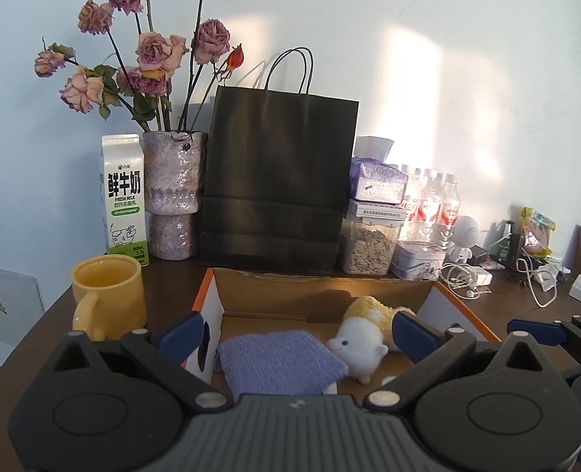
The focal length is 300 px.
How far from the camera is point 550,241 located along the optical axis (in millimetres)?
754

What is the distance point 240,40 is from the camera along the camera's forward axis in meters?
0.518

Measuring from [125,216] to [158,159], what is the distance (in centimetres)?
11.3

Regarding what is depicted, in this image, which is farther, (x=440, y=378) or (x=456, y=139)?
(x=456, y=139)

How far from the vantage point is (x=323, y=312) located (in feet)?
1.329

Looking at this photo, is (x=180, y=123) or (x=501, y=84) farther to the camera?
(x=501, y=84)

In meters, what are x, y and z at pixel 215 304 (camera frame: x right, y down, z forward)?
(-0.093, 0.085, 0.354)

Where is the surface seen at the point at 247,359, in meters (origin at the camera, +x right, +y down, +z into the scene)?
(-0.043, 0.122, 0.274)

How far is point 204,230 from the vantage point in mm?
527

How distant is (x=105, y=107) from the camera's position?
1.251 ft

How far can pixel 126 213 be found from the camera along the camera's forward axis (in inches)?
17.59

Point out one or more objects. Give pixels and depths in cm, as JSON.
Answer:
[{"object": "cardboard box", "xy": [320, 293], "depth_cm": 39.4}, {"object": "roses", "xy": [158, 51], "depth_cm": 32.9}, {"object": "purple cloth", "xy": [277, 363], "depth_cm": 25.6}]

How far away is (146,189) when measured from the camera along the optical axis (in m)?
0.480

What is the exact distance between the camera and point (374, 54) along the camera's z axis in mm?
550

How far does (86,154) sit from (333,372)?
677mm

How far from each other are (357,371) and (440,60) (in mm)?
698

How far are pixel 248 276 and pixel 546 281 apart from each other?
786 millimetres

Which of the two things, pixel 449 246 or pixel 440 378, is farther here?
pixel 449 246
